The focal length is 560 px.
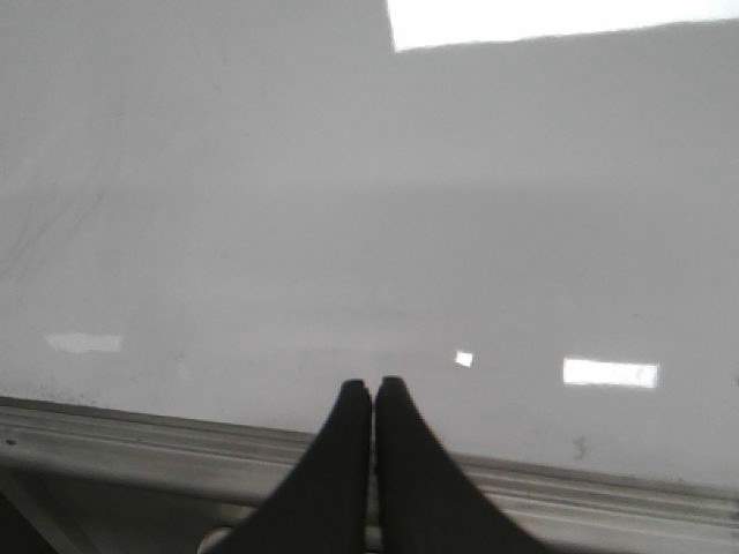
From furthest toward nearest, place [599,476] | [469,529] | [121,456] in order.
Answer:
[121,456] → [599,476] → [469,529]

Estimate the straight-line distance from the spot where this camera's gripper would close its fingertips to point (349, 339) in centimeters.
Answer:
5.3

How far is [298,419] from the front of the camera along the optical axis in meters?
0.17

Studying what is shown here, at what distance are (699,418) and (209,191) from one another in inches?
6.05

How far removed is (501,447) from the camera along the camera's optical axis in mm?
157

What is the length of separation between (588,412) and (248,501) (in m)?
0.10

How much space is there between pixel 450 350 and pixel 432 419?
0.02 m

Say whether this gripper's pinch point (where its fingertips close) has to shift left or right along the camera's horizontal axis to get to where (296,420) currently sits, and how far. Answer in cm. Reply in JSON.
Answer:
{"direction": "left", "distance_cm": 2.4}

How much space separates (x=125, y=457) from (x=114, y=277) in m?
0.06

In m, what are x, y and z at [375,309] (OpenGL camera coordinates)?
(0.001, -0.013, -0.168)

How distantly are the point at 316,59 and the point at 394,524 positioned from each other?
0.14 m

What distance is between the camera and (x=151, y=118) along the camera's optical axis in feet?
0.60

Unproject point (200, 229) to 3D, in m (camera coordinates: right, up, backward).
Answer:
(-0.055, 0.011, -0.180)

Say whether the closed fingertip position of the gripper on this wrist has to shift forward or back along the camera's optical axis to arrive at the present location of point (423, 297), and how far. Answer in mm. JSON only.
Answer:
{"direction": "forward", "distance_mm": 48}

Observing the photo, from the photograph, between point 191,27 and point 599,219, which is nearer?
point 599,219

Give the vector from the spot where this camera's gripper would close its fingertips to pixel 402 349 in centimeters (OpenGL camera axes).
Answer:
(0.8, 0.7, -4.8)

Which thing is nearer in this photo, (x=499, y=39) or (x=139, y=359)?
(x=499, y=39)

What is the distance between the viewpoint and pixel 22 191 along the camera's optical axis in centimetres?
19.4

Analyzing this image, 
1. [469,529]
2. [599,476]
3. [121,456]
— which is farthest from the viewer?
[121,456]

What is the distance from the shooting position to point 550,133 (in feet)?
0.52

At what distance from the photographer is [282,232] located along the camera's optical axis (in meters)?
0.17

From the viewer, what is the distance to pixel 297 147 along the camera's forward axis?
173 mm

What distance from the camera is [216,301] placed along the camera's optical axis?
7.01 inches

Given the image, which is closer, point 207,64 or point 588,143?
point 588,143

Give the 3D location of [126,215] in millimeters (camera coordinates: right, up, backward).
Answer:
(-81, 16, -185)

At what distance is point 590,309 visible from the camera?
0.16 m

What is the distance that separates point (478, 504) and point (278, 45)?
0.478 ft
